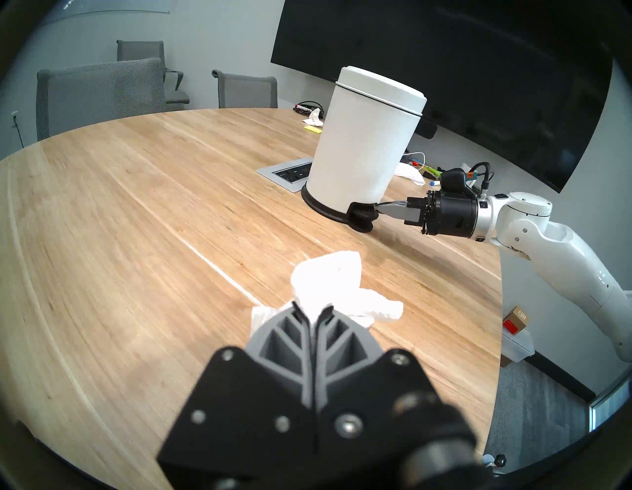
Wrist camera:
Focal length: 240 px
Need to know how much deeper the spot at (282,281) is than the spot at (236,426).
Around 10.9 inches, I think.
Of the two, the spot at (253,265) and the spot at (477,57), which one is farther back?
That's the spot at (477,57).
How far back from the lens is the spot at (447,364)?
It's 11.7 inches away.
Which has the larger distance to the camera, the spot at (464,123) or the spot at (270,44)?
The spot at (270,44) lies farther out.
